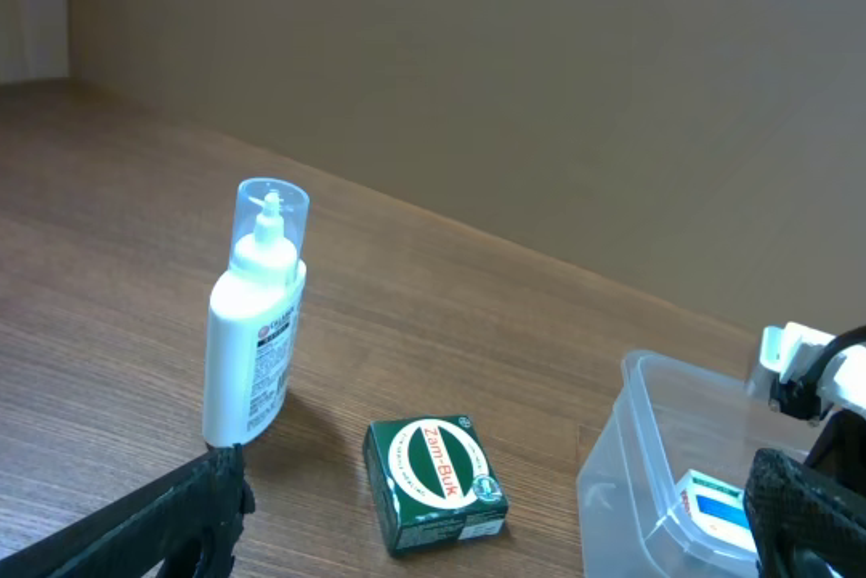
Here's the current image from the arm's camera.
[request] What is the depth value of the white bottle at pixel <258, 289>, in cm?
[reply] 23.0 centimeters
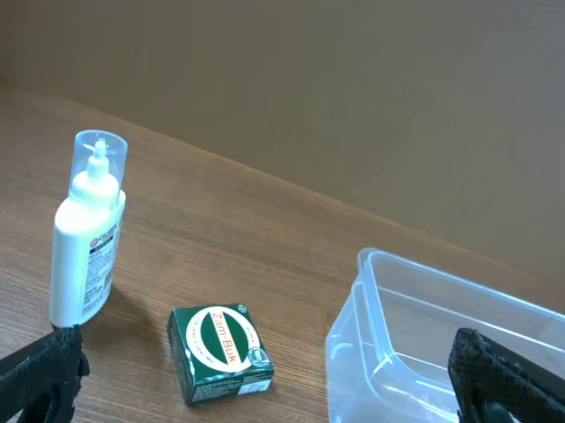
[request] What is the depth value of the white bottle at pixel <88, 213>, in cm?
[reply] 22.9 centimeters
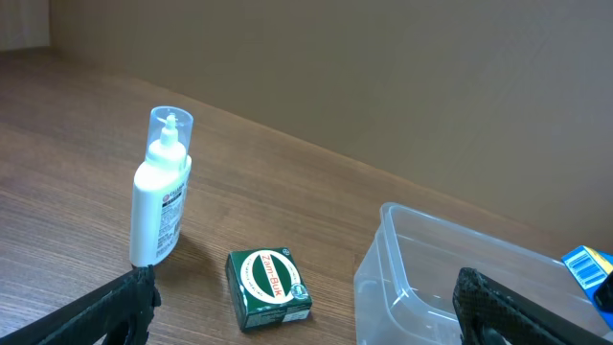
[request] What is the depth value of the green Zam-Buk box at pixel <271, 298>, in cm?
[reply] 25.8 centimeters
